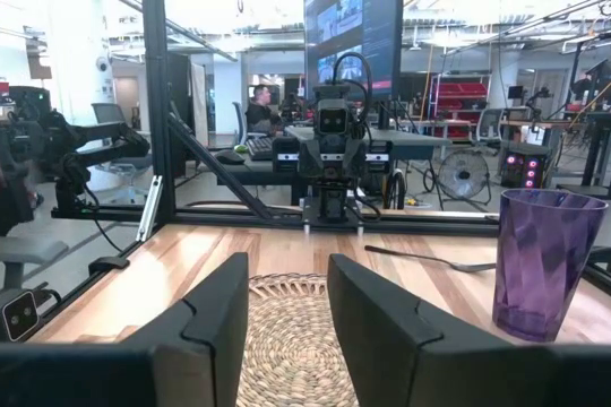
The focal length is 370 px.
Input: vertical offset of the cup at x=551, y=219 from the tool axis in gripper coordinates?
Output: down by 8.1 cm
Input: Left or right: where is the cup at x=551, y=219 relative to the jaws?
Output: right
